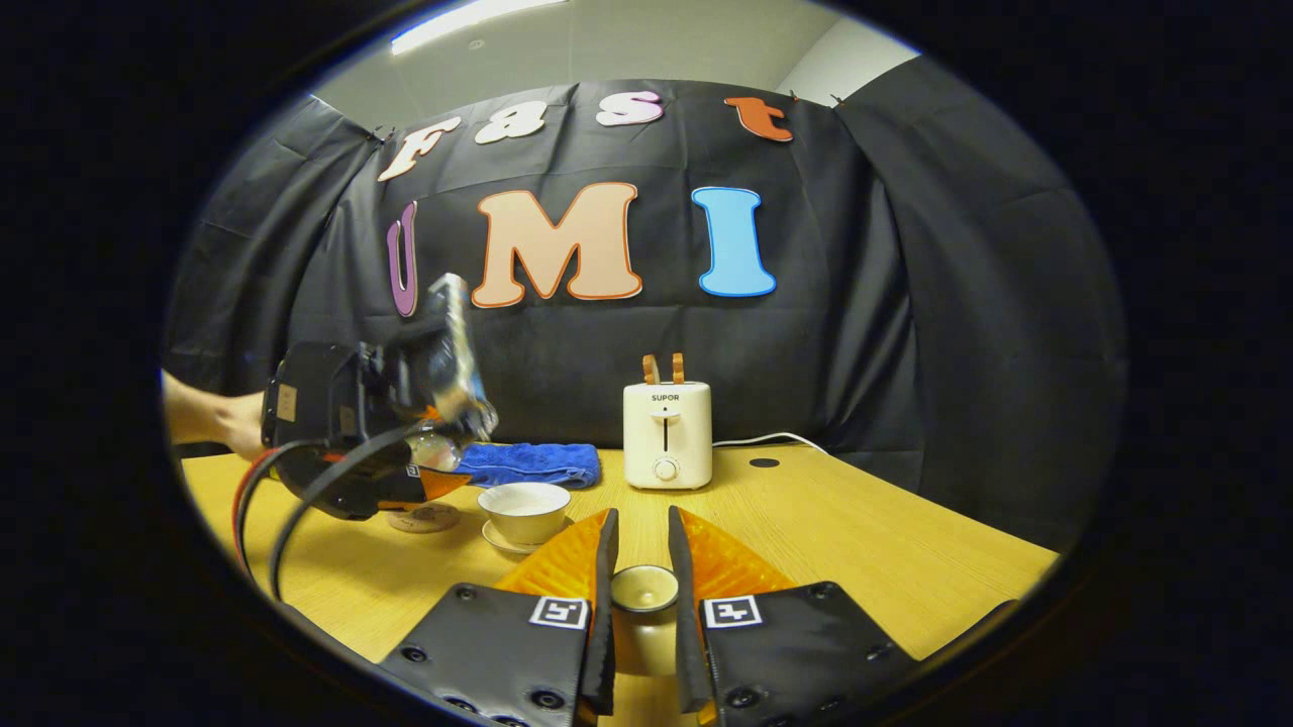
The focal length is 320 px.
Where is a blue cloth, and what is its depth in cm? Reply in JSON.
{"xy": [563, 465], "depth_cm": 47.3}
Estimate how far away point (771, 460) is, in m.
0.566
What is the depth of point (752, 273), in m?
0.647
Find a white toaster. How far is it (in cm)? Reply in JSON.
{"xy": [667, 407], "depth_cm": 43.6}
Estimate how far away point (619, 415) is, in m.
0.700
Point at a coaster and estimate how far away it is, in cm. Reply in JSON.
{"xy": [491, 533], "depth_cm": 26.1}
